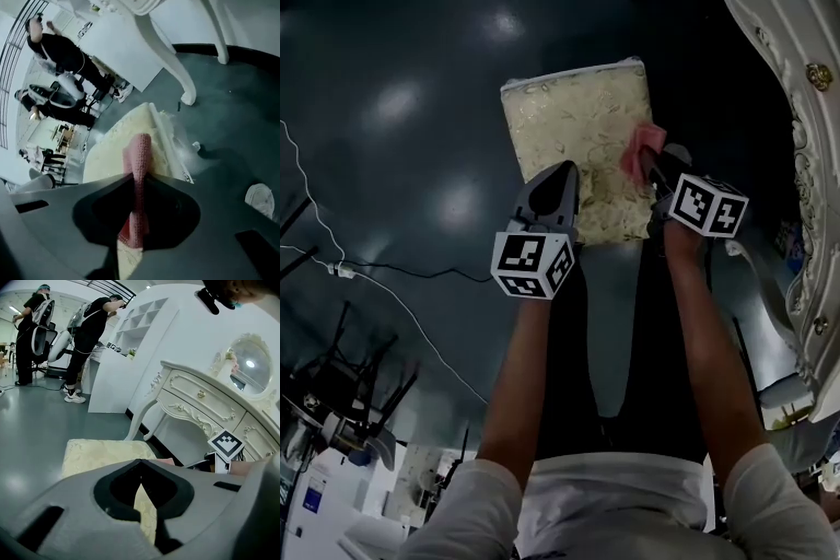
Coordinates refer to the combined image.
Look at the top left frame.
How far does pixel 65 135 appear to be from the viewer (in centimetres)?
349.2

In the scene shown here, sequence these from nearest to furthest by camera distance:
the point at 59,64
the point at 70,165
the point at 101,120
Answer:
the point at 59,64, the point at 101,120, the point at 70,165

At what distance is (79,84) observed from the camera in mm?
1072

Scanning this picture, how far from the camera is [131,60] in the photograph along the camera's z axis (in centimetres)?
74.3

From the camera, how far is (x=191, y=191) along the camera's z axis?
0.226 feet

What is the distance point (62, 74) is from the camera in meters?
0.854

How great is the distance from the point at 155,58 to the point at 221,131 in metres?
0.439

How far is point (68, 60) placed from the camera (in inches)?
28.61

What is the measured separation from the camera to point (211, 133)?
428 mm

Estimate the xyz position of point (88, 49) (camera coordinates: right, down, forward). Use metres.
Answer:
(-0.420, -0.709, 0.565)

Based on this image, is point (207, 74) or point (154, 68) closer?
point (207, 74)

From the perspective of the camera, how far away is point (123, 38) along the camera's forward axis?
58.0cm

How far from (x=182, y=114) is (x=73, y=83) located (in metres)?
1.277

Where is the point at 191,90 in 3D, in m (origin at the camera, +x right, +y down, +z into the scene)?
(0.262, -0.243, 0.441)

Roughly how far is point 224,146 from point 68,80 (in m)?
1.524

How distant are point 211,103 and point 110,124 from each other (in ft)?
3.867

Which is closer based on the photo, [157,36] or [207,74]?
[157,36]
